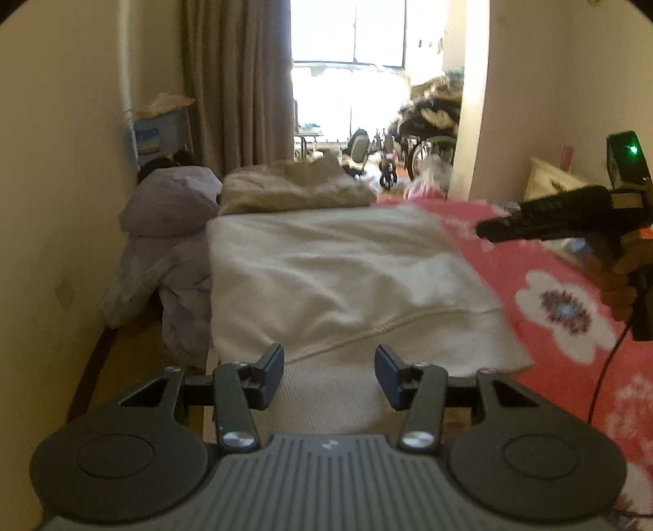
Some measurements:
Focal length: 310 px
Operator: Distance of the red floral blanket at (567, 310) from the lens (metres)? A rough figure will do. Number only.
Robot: 0.44
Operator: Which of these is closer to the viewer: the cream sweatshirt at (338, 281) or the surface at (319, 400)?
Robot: surface at (319, 400)
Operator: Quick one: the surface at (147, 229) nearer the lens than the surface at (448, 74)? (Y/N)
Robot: Y
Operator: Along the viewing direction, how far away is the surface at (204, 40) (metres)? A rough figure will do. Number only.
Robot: 1.06
